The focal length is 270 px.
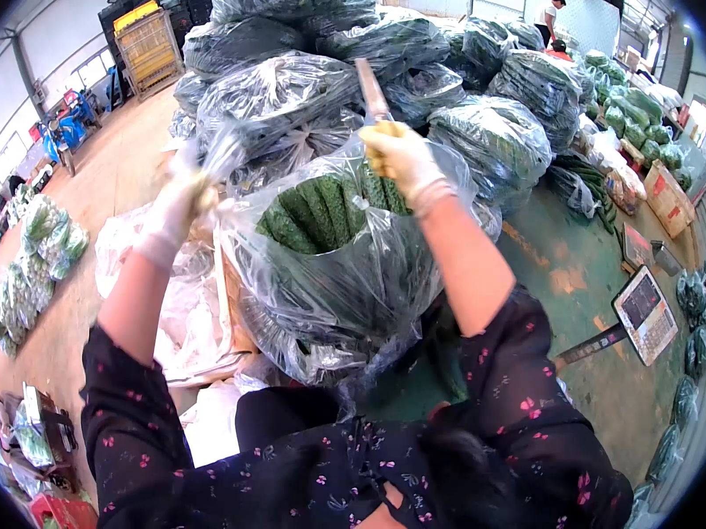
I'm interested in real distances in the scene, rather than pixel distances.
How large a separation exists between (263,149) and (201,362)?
0.598 m

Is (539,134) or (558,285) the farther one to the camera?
(558,285)

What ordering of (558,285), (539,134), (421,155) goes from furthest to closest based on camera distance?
(558,285) → (539,134) → (421,155)

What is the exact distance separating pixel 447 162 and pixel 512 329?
0.318m

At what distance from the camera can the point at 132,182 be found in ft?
5.012

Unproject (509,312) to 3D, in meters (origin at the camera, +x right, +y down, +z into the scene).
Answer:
(0.168, 0.052, 0.251)

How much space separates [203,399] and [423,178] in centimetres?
81.0

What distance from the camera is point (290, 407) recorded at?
1.624 feet

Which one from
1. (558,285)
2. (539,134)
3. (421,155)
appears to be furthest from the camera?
(558,285)

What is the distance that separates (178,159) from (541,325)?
2.136m

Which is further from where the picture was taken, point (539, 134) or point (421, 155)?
point (539, 134)

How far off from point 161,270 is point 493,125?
2.868ft

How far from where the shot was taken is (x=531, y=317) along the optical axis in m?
0.248

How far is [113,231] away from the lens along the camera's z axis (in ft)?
2.238

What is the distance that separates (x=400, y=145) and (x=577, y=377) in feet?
3.938

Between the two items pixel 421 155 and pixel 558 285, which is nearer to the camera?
pixel 421 155

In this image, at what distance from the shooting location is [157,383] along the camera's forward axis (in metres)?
0.235

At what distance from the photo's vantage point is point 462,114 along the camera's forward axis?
2.321 ft

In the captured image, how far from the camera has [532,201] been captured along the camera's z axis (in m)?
1.289

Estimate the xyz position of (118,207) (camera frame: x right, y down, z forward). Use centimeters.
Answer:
(-173.4, -41.4, 140.2)

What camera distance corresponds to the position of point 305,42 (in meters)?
0.733

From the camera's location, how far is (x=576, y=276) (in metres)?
1.022

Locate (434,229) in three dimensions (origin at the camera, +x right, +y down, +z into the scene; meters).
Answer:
(0.100, -0.042, 0.319)
